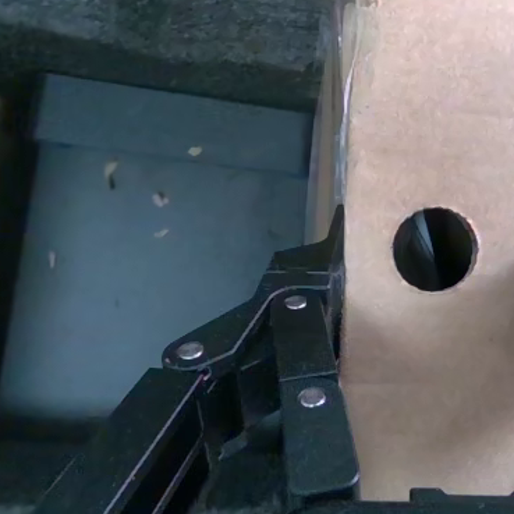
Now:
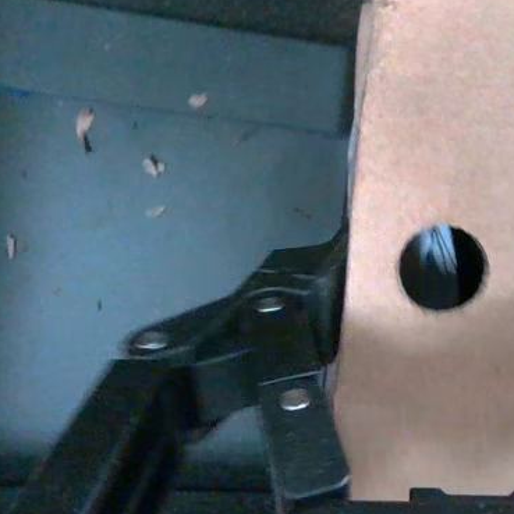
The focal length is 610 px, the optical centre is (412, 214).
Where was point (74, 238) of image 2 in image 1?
[100, 253]
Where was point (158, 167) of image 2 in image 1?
[163, 200]
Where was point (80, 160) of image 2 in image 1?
[106, 195]
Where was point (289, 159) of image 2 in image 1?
[263, 194]
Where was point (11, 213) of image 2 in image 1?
[54, 234]
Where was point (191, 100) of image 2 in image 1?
[190, 151]
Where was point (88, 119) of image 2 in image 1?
[114, 164]
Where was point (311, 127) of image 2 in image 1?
[278, 169]
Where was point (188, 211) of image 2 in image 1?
[186, 232]
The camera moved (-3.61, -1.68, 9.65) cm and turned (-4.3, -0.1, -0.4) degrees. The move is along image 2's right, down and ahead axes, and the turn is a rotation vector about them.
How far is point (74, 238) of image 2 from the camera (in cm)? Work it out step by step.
Match in image 1: (100, 253)
Lens distortion: small
Without the rotation = (100, 253) rotated by (4.3, 0.1, 0.4) degrees = (102, 205)
Shift in y = 205 − 238 = -33 px
Pixels from centre = 205 − 214 = -9 px
Depth = (focal length × move down − pixels from centre × move ahead) / shift = (610 × (-1.68) − (-9) × 9.65) / (-33) = (-1024.8 − (-86.85)) / (-33) = -937.95 / (-33) = 28.4 cm
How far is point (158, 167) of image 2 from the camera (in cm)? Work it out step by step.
Match in image 1: (163, 200)
Lens distortion: small
Without the rotation = (163, 200) rotated by (4.3, 0.1, 0.4) degrees = (163, 152)
Shift in y = 152 − 167 = -15 px
Pixels from centre = 152 − 214 = -62 px
Depth = (focal length × move down − pixels from centre × move ahead) / shift = (610 × (-1.68) − (-62) × 9.65) / (-15) = (-1024.8 − (-598.3)) / (-15) = -426.5 / (-15) = 28.4 cm
